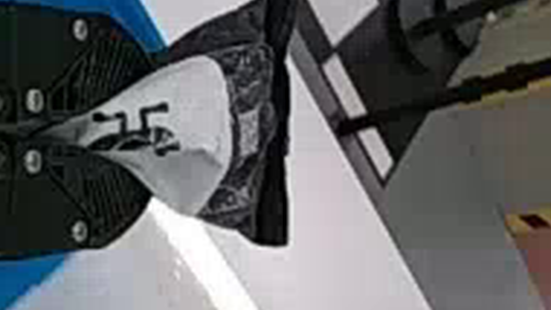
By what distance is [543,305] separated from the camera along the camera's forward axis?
9.105 feet

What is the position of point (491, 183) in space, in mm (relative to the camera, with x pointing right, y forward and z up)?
(914, 2572, -123)

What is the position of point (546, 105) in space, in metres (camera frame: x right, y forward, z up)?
(1.024, 2.259, 0.186)

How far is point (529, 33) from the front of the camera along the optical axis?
251.0 cm

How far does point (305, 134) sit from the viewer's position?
19.26 inches

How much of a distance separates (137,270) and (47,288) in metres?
0.050

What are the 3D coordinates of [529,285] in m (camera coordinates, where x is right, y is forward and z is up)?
(1.132, 2.703, -0.585)

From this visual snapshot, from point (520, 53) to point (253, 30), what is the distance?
242.7 cm

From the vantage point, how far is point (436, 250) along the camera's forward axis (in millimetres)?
2135

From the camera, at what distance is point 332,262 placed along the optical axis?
0.475 metres

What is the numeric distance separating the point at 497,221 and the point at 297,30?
1330 mm

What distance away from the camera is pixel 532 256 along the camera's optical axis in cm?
279.9

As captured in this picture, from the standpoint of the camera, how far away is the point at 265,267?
1.387 ft

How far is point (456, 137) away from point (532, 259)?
0.790 meters

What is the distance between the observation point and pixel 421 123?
2253mm

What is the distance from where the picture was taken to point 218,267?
0.395 m
